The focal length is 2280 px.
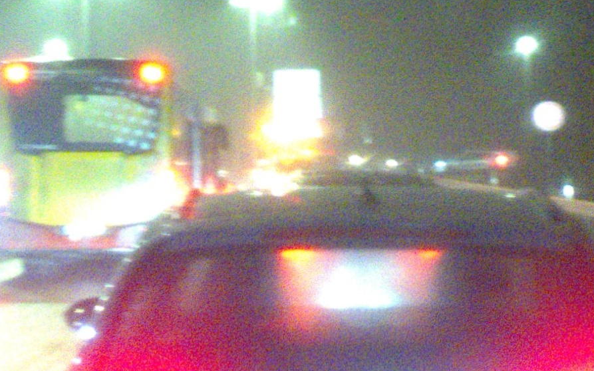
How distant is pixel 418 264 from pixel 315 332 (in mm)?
433

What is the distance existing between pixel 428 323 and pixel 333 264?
33cm

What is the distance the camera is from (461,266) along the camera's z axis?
5.39 meters

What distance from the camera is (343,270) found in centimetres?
533

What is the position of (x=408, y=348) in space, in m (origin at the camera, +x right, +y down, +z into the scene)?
(0.26, 0.37, 5.21)

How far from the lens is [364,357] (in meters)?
5.15

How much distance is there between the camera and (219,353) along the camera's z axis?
16.9ft

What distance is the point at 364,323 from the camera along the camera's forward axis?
16.9 feet

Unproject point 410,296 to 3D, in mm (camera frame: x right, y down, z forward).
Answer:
(256, 249, 5159)

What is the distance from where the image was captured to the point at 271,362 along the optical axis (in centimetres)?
513

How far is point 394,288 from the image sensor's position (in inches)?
206

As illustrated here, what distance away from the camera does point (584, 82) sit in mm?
59959

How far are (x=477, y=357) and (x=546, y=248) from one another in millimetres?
446

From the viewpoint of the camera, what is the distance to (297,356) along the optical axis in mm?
5074

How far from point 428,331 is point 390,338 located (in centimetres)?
9

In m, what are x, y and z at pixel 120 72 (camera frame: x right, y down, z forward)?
(-2.44, -1.55, 31.41)
